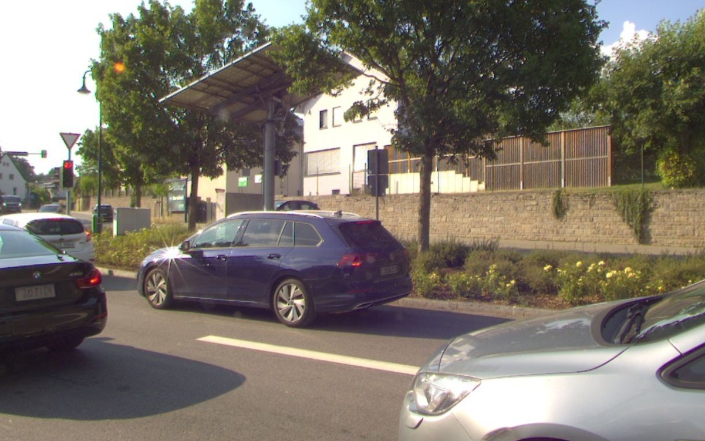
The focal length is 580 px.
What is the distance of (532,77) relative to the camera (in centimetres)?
977

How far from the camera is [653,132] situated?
67.2 feet

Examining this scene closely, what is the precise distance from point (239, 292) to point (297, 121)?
40.1 ft

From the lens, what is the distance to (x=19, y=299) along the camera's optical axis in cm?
506

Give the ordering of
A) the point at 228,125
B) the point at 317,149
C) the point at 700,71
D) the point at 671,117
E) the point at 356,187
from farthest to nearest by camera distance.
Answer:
the point at 317,149 > the point at 356,187 > the point at 671,117 > the point at 700,71 > the point at 228,125

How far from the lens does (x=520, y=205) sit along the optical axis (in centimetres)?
2481

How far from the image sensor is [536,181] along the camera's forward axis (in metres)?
26.7

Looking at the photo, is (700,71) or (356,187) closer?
(700,71)

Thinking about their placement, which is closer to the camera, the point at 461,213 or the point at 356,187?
the point at 461,213

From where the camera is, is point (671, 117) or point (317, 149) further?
point (317, 149)

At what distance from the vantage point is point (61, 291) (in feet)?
17.6

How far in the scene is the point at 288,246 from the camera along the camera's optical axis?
7.63 metres

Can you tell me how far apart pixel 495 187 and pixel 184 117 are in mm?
15629

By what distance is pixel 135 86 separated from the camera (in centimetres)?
1648

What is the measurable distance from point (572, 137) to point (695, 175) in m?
5.49

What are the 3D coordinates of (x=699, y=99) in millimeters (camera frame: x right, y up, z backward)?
(12021, 4029, -19898)

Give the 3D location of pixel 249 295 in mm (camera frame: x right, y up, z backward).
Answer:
(-1389, -975, -7826)

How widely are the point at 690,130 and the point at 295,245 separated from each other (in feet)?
64.5

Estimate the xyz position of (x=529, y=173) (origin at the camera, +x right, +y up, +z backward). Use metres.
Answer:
(8.28, 2.12, -26.97)

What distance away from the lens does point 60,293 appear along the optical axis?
17.6 feet

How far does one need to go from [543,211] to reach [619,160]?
5598 millimetres

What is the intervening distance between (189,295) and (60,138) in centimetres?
1938

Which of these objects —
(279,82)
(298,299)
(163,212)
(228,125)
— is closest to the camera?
(298,299)
